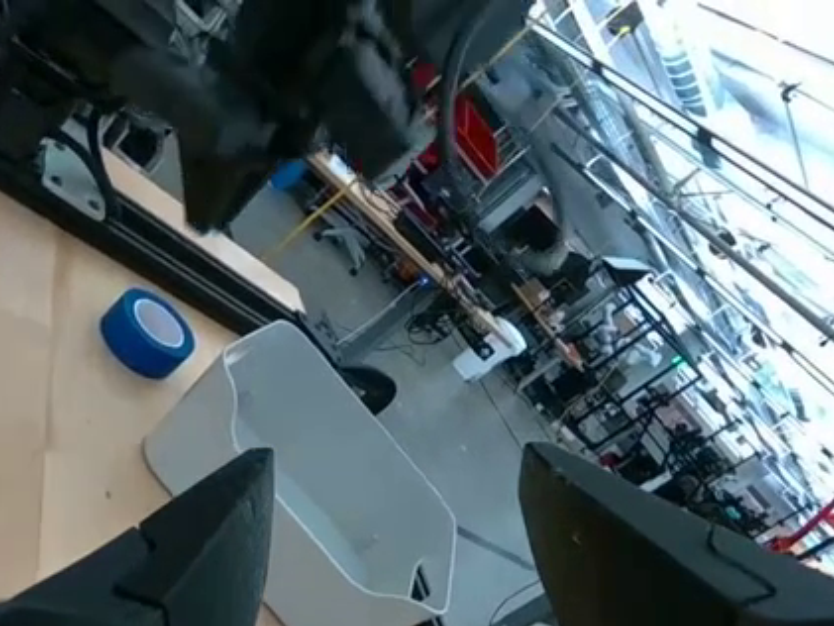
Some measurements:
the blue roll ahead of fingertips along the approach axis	300 millimeters.
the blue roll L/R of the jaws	Left.
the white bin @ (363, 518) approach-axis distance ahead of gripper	317 millimeters.
